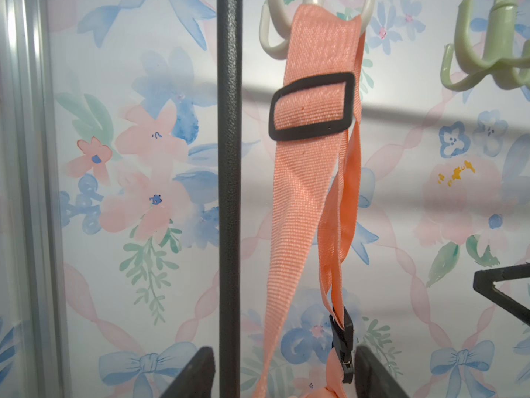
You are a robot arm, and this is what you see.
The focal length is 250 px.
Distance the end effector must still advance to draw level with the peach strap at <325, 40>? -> 3.3 inches
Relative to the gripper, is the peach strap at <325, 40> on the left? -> No
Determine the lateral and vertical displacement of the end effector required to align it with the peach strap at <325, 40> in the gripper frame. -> Right by 0.8 inches and up by 4.1 inches
